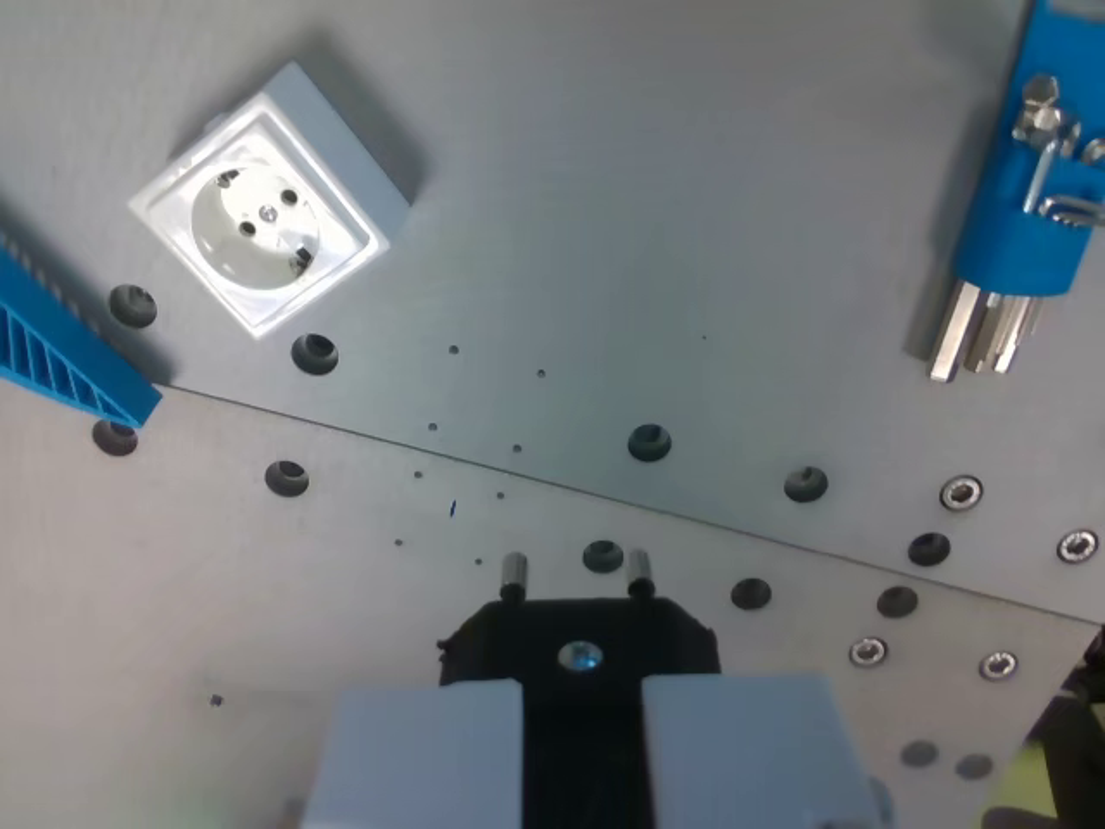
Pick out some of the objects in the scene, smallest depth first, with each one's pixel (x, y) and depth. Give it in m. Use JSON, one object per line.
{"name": "white power socket", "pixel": [277, 202], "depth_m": 0.354}
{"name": "blue tool holder", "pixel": [1005, 249], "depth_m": 0.375}
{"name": "blue plastic part", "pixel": [44, 349], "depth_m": 0.388}
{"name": "metal hex key", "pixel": [981, 330], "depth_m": 0.398}

